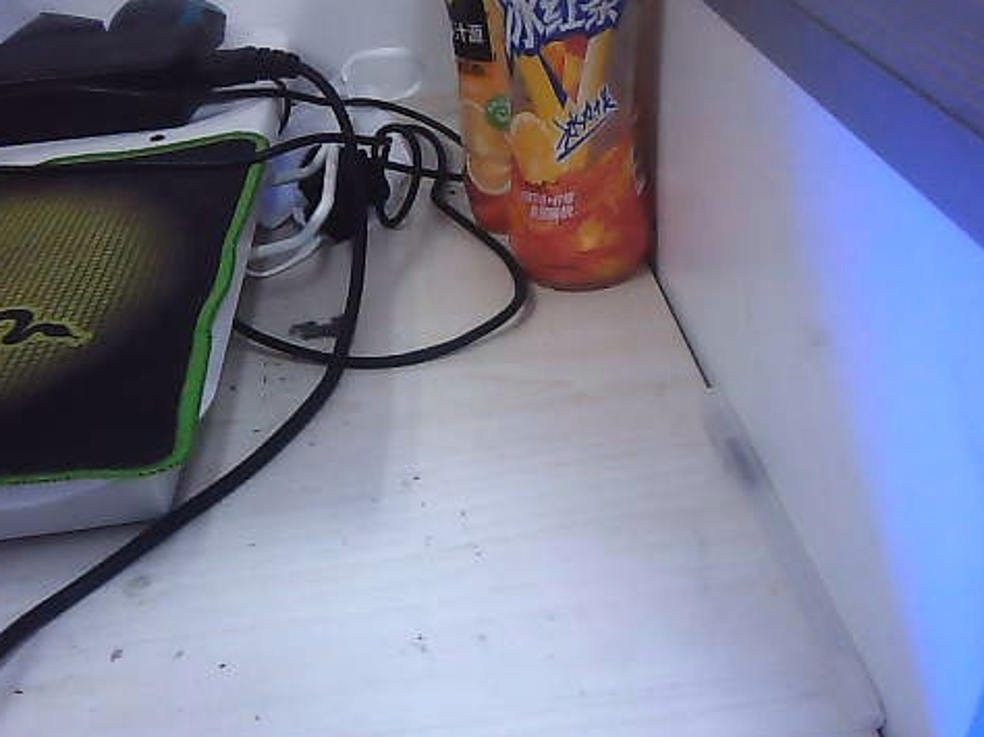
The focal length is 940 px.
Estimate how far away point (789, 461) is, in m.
0.29
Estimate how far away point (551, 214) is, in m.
0.43
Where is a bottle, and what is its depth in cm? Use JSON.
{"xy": [580, 214], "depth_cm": 42.3}
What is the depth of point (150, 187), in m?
0.41
